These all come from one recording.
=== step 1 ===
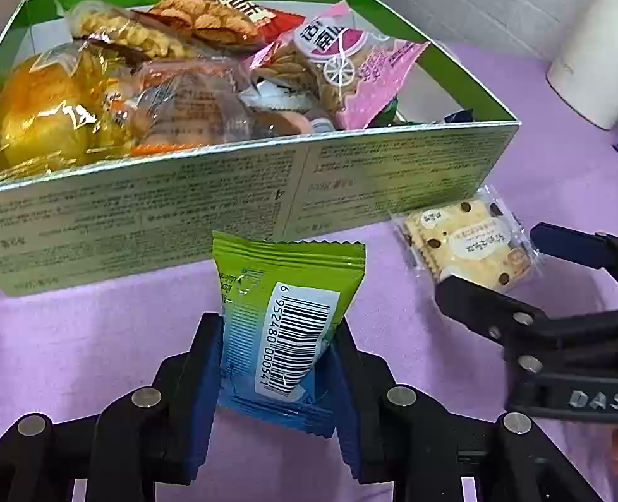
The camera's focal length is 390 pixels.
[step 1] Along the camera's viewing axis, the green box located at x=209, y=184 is 13.6 cm out.
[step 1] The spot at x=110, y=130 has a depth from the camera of 12.8 cm.
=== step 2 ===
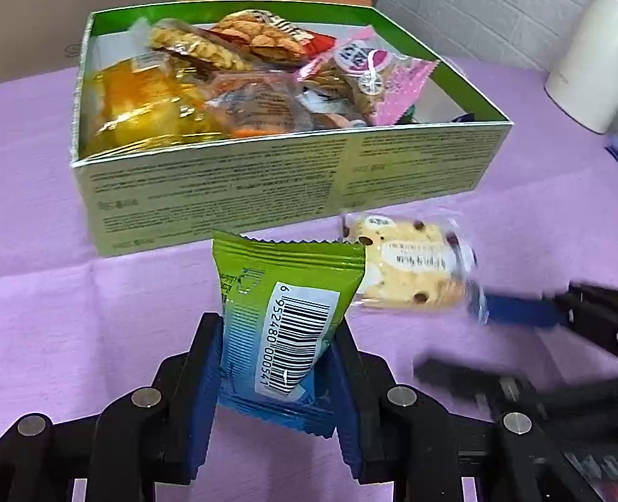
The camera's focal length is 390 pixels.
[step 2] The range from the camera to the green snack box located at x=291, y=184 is 20.4 cm.
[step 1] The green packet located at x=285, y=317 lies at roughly 10.3 cm from the camera.
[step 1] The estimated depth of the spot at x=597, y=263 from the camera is 17.6 cm.
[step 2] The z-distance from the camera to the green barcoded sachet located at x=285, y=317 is 10.2 cm.
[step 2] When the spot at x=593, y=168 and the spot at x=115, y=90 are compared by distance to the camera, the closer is the spot at x=115, y=90.
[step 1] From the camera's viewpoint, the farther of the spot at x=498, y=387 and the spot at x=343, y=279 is the spot at x=498, y=387.
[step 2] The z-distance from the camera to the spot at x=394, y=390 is 8.3 cm.
